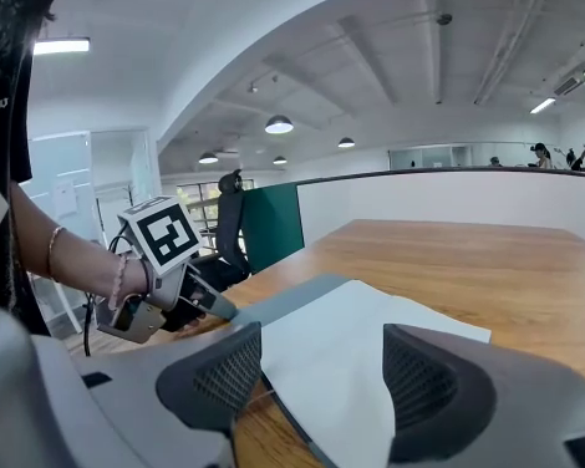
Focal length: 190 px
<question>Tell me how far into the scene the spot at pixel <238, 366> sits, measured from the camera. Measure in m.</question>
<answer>0.074</answer>
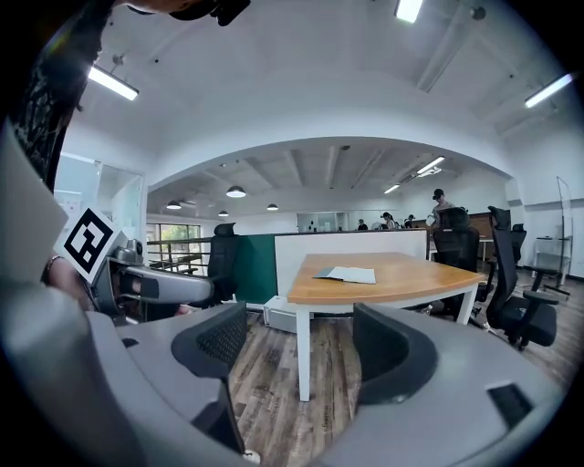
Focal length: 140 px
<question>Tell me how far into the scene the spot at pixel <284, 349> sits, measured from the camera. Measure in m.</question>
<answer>1.016</answer>
